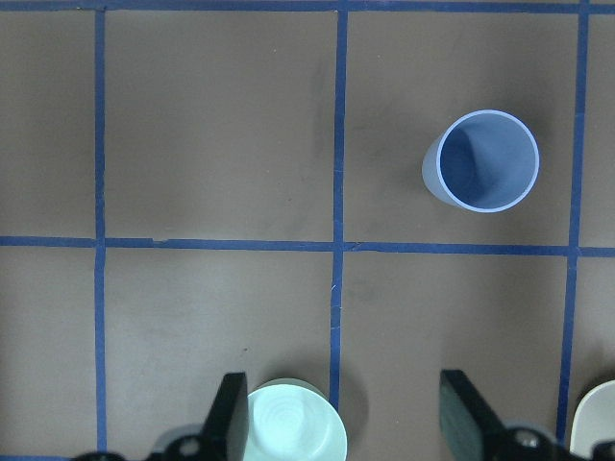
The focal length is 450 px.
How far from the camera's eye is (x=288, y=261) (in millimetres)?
457

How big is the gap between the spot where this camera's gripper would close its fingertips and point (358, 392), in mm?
326

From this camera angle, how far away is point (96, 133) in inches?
17.83

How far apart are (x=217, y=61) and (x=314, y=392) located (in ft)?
1.105

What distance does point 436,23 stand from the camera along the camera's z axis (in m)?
0.437

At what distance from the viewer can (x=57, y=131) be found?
45.4 cm

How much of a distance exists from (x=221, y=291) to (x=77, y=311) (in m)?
0.153

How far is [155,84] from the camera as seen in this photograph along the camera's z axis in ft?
1.470

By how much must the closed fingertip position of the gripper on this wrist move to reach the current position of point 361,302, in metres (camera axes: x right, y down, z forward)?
(0.042, 0.016, 0.298)

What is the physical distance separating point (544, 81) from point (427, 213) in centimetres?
17.3

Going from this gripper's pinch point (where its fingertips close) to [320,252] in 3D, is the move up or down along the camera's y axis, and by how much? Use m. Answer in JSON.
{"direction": "up", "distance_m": 0.036}

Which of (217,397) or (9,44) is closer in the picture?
(217,397)

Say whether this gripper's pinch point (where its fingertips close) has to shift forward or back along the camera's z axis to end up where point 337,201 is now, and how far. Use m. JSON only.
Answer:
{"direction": "forward", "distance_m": 0.292}

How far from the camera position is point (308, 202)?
1.484 ft

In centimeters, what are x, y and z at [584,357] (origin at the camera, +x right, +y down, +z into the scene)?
(28.2, 13.0, 45.6)

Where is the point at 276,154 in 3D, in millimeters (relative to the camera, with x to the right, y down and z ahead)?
(-33, -77, 450)

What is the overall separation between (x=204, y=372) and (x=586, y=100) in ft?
1.554

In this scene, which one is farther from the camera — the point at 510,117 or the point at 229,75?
the point at 229,75

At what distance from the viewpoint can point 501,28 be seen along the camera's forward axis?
0.436 metres

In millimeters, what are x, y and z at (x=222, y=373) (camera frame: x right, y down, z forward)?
(-91, 149, 467)

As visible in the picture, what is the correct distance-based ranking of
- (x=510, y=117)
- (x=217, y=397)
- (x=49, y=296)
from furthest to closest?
(x=49, y=296), (x=510, y=117), (x=217, y=397)

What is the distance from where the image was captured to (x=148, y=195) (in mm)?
456

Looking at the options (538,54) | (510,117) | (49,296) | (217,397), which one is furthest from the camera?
(49,296)

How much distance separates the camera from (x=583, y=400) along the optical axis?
44.8cm

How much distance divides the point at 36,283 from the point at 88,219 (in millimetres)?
89

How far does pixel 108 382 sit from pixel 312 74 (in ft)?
1.257
